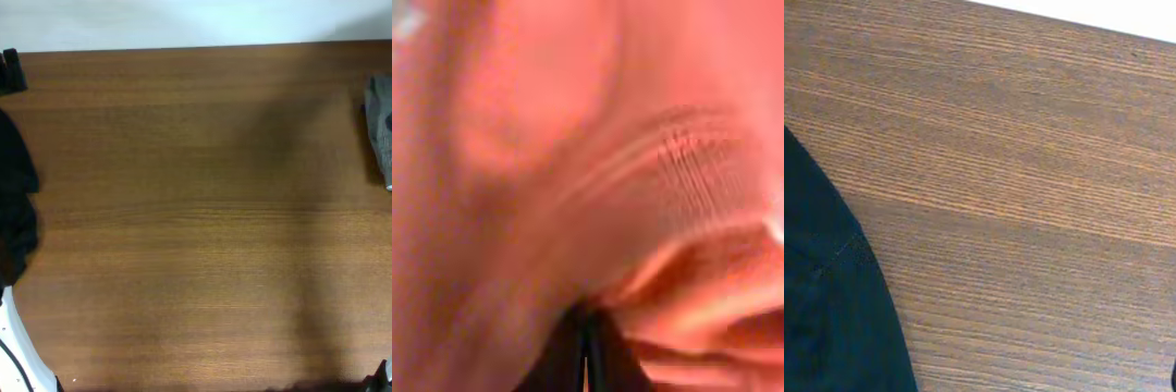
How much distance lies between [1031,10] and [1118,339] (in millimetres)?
230

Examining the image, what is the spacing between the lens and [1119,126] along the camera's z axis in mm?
312

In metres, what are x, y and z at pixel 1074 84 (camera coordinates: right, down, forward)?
(0.065, -0.078, 0.312)

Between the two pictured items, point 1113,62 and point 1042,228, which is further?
point 1113,62

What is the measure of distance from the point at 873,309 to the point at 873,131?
112mm

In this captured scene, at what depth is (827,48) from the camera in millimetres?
291

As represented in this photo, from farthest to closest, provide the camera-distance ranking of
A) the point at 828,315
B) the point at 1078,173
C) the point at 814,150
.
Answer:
1. the point at 1078,173
2. the point at 814,150
3. the point at 828,315

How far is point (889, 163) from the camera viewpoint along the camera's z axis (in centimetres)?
28.4

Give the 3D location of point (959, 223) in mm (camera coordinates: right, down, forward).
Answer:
(-13, 17, 283)

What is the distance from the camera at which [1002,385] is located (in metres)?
0.27

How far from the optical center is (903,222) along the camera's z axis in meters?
0.28

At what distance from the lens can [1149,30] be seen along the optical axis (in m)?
0.32

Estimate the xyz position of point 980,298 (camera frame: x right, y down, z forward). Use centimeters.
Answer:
(0.0, 6.4, 27.7)

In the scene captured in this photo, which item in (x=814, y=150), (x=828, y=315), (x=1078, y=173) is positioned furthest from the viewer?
(x=1078, y=173)

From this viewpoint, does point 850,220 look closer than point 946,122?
Yes

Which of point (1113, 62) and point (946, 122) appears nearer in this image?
point (946, 122)

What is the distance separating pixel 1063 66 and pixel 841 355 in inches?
9.33

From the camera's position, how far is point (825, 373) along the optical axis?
0.802ft

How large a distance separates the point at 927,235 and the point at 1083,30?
0.18 m

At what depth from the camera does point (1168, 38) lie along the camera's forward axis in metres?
0.33

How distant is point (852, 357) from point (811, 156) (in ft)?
0.41

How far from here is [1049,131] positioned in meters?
0.30

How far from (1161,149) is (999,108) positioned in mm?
117
